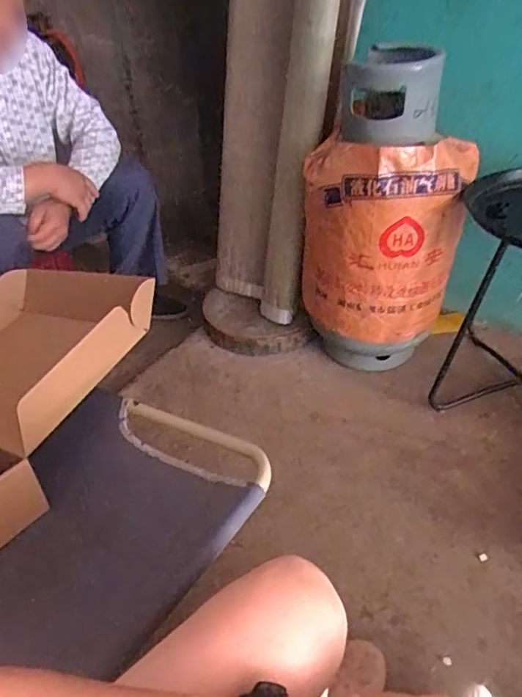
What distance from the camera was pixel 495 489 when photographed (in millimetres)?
1081

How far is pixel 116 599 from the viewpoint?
1.859 ft

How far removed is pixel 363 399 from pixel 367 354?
108 millimetres

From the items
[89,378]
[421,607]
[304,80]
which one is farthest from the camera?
[304,80]

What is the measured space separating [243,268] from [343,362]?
16.95 inches

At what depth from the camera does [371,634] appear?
874 mm

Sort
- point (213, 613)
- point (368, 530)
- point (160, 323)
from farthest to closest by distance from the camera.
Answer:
point (160, 323)
point (368, 530)
point (213, 613)

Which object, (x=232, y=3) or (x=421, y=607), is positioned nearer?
(x=421, y=607)

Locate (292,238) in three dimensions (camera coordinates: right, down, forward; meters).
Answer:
(0.079, -0.270, 1.352)

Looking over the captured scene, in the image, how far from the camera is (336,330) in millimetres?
1273

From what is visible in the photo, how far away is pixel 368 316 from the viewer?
1.213 m

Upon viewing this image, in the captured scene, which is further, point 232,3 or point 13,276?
point 232,3

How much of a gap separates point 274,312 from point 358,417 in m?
0.384

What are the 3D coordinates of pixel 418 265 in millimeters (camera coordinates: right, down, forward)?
(325, -172, 1136)

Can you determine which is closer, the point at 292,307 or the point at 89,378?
the point at 89,378

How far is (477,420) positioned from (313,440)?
0.370 metres

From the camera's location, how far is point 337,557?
3.249ft

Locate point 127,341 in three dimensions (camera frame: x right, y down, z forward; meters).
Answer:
(-0.199, -0.010, 0.820)

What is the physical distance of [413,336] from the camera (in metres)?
1.275

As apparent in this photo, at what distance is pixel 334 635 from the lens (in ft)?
1.323

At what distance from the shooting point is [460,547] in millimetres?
977

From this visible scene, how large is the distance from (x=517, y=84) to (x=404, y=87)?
0.310m

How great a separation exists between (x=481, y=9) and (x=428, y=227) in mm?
445
